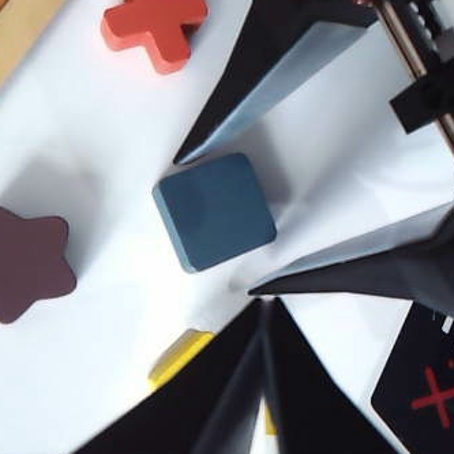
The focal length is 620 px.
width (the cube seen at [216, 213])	3.8 cm
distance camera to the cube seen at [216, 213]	22.1 cm
